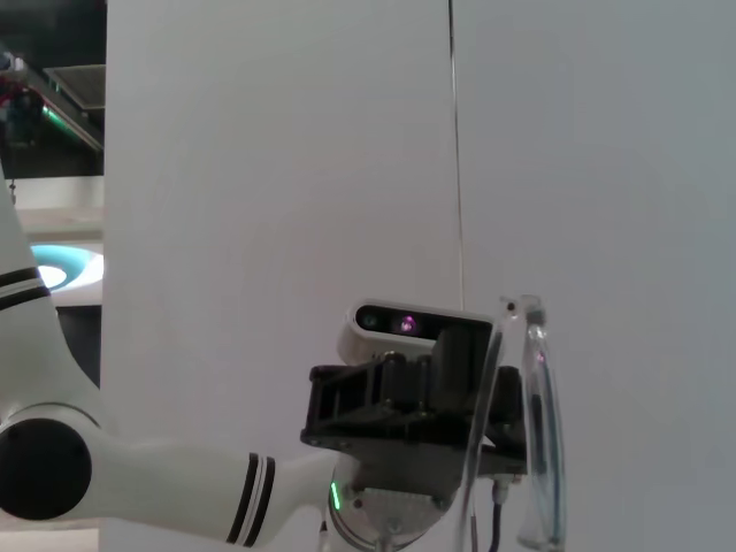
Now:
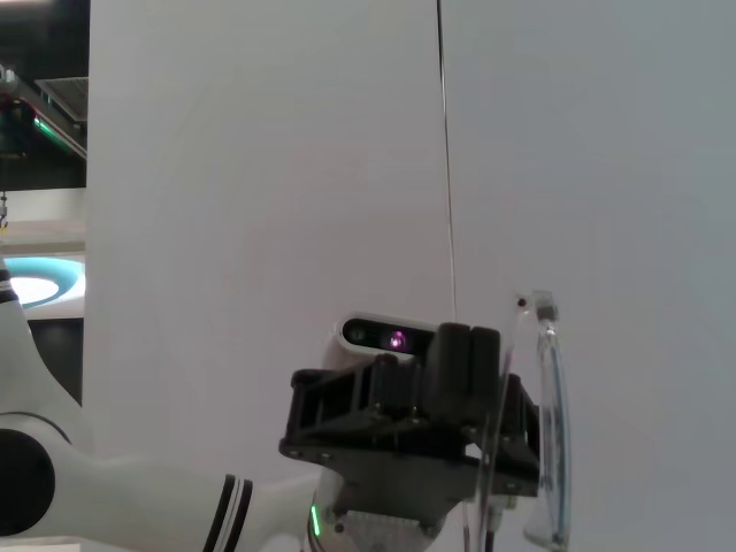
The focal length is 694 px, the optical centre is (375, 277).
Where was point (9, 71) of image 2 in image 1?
[19, 59]
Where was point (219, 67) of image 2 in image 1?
[233, 64]
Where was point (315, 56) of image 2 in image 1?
[327, 54]
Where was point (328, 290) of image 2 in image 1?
[339, 284]
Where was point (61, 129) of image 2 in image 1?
[69, 117]
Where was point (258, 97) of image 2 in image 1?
[271, 94]
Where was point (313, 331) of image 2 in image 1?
[324, 324]
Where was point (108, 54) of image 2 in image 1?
[124, 51]
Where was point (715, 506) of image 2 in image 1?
[715, 496]
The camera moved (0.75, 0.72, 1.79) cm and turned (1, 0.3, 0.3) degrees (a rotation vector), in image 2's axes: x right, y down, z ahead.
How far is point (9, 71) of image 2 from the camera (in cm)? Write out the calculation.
Match in image 1: (19, 59)
Lens distortion: small
Without the rotation = (19, 59) rotated by (-1, -0.3, -0.3) degrees = (15, 74)
Shift in x = 15 - 9 = 6 px, too small to triangulate
Depth ≈ 247.6 cm
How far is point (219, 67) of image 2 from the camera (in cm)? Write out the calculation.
Match in image 1: (233, 64)
Lens distortion: small
Without the rotation = (233, 64) rotated by (-1, -0.3, -0.3) degrees = (229, 78)
Shift in y = 78 - 67 = 11 px
Pixels from centre = 78 - 277 = -199 px
Depth = (focal length * move down - pixels from centre * move ahead) / shift = (694 * 0.72 - (-199) * 1.79) / 11 = (499.68 - (-356.21)) / 11 = 855.89 / 11 = 77.8 cm
